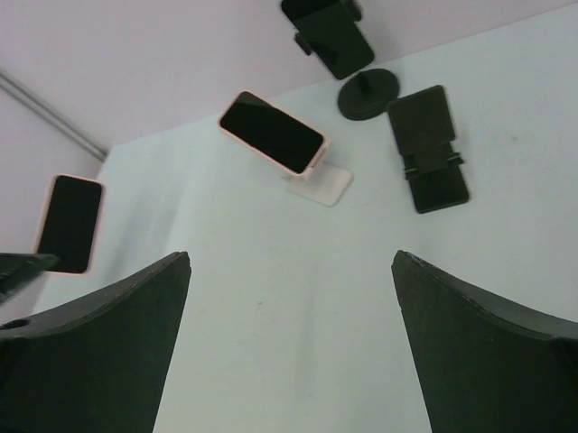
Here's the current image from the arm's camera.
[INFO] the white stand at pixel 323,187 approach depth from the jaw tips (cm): 30.9
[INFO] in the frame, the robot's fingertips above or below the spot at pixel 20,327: above
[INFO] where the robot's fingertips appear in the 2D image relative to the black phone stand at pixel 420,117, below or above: below
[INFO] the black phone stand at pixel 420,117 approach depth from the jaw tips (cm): 26.9
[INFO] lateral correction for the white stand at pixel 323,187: right
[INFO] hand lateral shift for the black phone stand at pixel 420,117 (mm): right: 150
